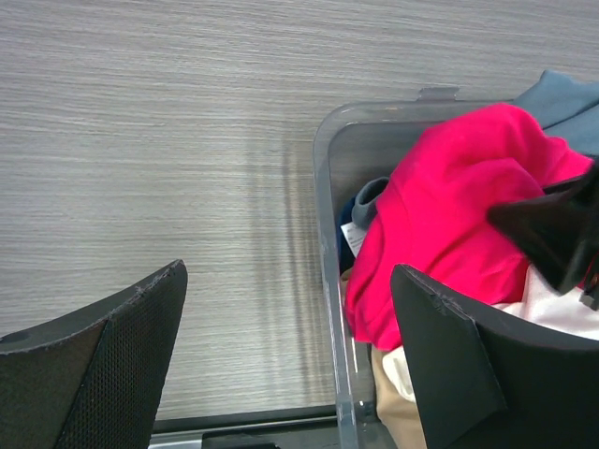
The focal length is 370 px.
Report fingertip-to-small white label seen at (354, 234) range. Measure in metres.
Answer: Approx. 0.202 m.
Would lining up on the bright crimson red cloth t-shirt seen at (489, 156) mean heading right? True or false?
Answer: True.
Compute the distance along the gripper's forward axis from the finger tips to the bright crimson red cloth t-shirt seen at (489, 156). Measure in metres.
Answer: Approx. 0.135 m.
